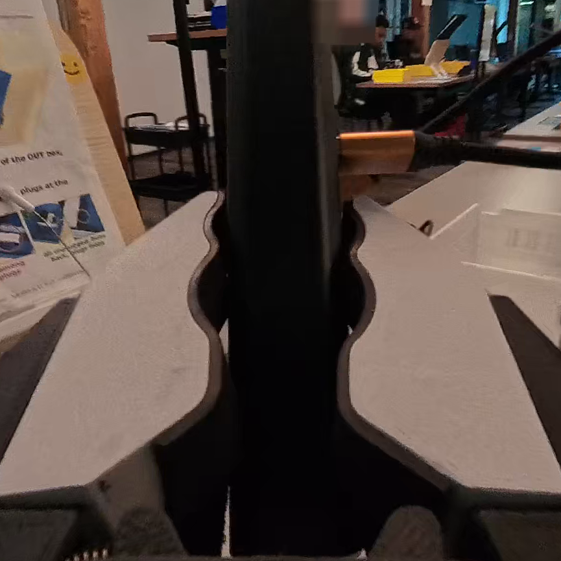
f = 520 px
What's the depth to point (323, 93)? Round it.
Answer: 0.11 m
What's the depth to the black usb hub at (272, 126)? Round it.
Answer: 0.11 m
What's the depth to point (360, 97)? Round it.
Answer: 4.72 m
